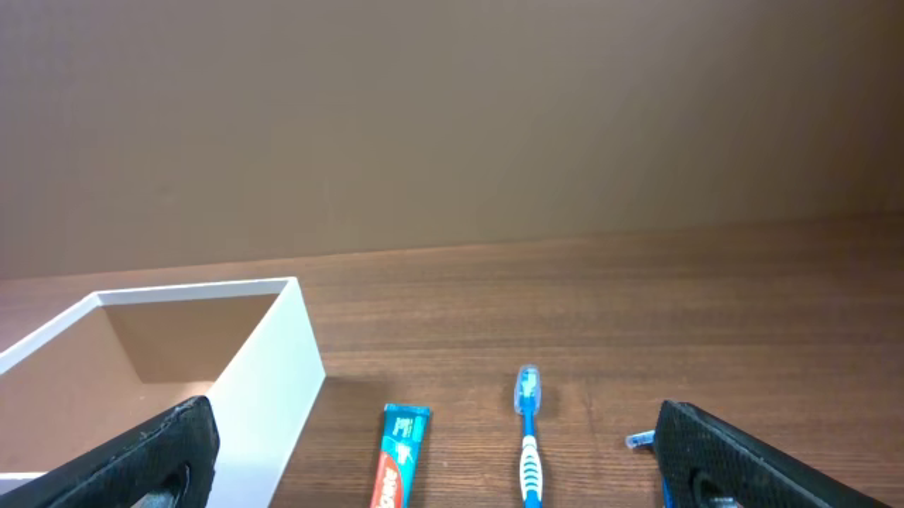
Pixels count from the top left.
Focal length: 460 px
<question>Relative to the box near (149, 346), is steering to the right a move away from or toward it?</question>
<answer>away from</answer>
<question>To look directly at the box near (149, 346), should a person facing the camera head-on turn right or left?</question>
<answer>right</answer>
